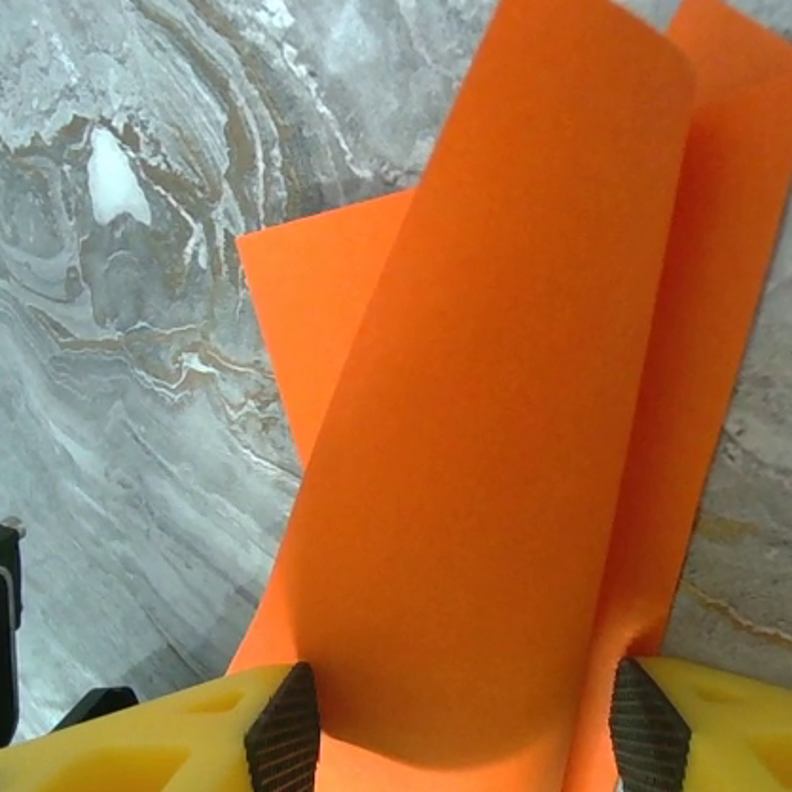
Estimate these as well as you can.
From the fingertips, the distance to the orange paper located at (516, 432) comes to 3.9 centimeters.
